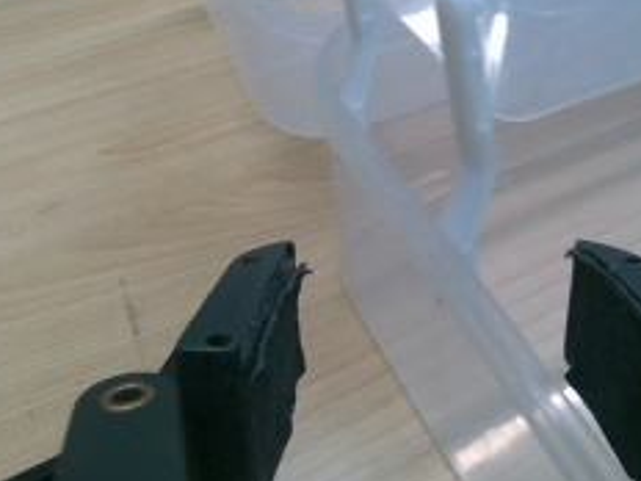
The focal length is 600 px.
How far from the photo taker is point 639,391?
77 millimetres

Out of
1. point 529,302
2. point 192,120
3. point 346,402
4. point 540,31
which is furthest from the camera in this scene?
point 192,120

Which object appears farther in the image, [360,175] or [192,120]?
[192,120]

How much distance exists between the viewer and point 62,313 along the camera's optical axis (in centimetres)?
25.3

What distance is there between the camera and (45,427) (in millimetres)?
224

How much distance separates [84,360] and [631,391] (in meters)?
0.210

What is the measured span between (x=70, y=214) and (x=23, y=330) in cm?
6.0

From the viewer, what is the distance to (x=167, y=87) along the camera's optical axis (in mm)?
340

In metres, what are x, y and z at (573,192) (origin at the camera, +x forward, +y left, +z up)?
(0.283, -0.123, 0.024)

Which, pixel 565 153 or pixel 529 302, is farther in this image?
pixel 565 153

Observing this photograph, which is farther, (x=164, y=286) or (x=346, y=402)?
(x=164, y=286)

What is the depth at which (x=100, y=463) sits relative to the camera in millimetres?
60

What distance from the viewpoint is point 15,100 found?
0.336m

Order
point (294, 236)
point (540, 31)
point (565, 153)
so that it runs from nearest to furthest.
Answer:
1. point (540, 31)
2. point (294, 236)
3. point (565, 153)

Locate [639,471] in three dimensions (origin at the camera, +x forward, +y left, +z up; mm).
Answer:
(77, -43, -31)

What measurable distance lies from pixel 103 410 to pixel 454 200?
10.0 cm

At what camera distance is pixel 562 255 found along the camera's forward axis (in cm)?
26.0

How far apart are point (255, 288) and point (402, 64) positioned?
4.59 inches

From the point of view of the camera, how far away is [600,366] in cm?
8.9

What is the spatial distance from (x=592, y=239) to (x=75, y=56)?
299 mm

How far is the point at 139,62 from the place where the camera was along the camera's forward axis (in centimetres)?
35.4

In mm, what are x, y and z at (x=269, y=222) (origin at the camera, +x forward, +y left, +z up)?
(278, 23, 8)

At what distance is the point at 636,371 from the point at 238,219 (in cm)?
21.9
